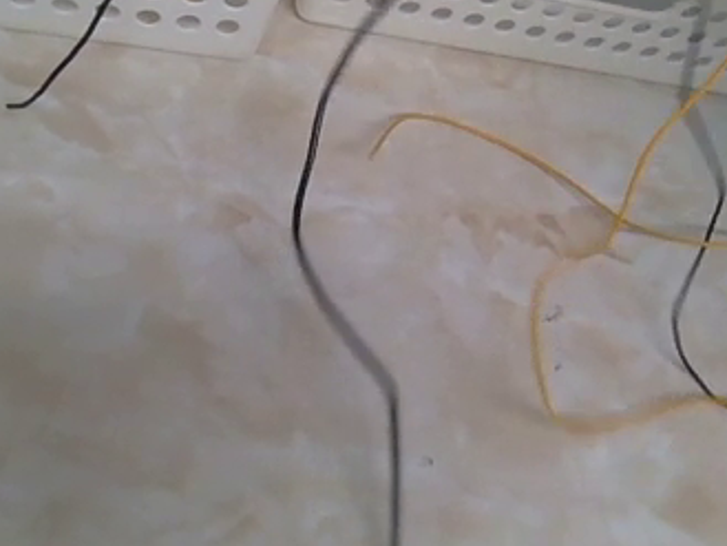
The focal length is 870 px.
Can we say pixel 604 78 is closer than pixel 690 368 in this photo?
No

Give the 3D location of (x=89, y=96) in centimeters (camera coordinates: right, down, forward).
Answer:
(-10.1, -6.5, 31.6)

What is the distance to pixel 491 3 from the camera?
1.159ft

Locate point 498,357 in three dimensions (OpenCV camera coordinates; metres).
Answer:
(0.050, 0.031, 0.326)

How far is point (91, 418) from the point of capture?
26.7 centimetres

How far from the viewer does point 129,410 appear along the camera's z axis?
272mm

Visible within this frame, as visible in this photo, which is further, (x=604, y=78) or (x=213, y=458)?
(x=604, y=78)

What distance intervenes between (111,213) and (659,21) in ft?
0.786

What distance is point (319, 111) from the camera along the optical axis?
347 mm

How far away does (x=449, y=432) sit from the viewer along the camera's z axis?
30.6 centimetres

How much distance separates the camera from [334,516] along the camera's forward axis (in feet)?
0.918

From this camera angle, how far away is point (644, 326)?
1.166 feet

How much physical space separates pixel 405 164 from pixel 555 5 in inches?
3.61

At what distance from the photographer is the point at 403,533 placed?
0.285 m

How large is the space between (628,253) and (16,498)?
10.01 inches

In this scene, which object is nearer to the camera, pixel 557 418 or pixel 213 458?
pixel 213 458

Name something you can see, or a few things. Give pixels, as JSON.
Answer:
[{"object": "dark cable", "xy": [341, 321]}]

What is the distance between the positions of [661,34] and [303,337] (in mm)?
210
